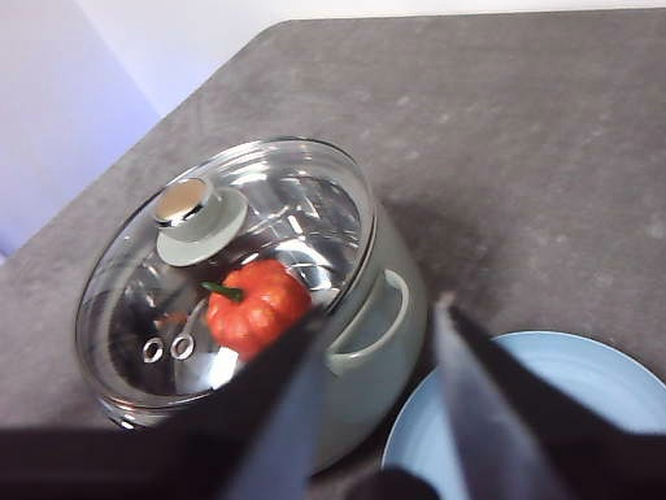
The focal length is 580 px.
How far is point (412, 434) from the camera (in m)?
0.41
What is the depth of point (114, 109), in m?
1.55
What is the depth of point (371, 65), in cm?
84.1
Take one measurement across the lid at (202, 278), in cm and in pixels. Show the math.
Physical size ≈ 23.1 cm
Edge pixels: (79, 359), (361, 175)
Apparent size = √((361 − 79)² + (359 − 175)²) = 337 px
